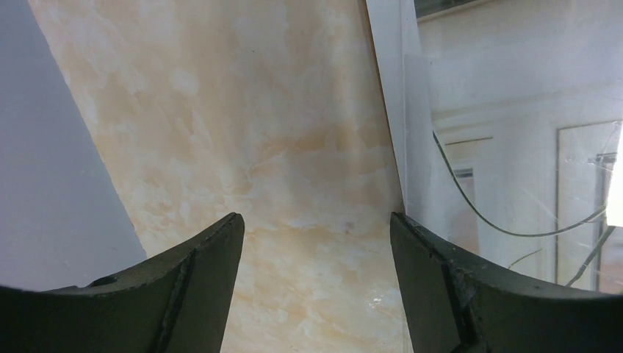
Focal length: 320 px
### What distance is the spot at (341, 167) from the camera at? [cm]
14.9

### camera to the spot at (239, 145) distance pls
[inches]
6.5

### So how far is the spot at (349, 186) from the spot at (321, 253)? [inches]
1.8

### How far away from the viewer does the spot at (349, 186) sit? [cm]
15.2

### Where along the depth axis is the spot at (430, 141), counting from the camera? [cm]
12.9

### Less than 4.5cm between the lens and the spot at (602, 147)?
no

